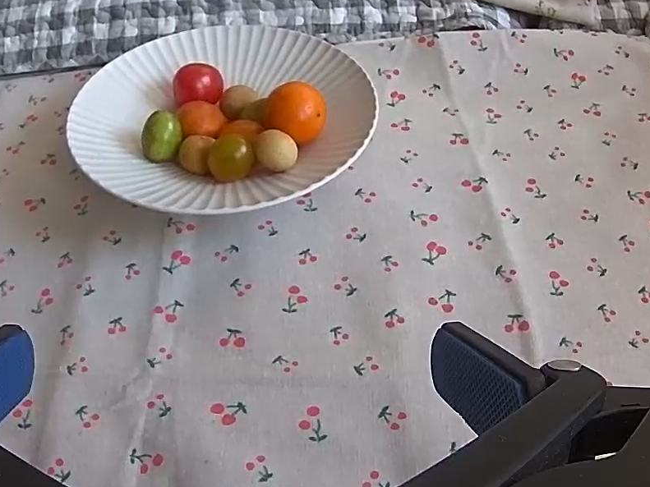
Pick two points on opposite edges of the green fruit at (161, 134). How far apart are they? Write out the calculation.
True span ≈ 3.4 cm
Endpoints: (161, 110), (161, 161)
Span in pixels = 161 - 110 = 51 px
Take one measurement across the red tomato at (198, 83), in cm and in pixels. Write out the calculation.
True span ≈ 3.7 cm
Endpoints: (173, 85), (223, 82)
Span in pixels = √((223 - 173)² + (85 - 82)²) = 50 px
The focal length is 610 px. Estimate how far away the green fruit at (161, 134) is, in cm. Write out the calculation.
Depth = focal length × true span / span in pixels = 610 × 3.4 / 51 = 40.7 cm
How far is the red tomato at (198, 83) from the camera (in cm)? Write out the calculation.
Depth = focal length × true span / span in pixels = 610 × 3.7 / 50 = 45.1 cm
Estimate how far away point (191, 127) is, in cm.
42.3
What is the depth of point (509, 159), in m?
0.405
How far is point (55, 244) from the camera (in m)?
0.404
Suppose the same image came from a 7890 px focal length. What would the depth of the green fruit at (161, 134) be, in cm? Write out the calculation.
Depth = focal length × true span / span in pixels = 7890 × 3.4 / 51 = 526.0 cm
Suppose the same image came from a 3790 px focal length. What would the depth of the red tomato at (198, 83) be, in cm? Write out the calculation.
Depth = focal length × true span / span in pixels = 3790 × 3.7 / 50 = 280.5 cm
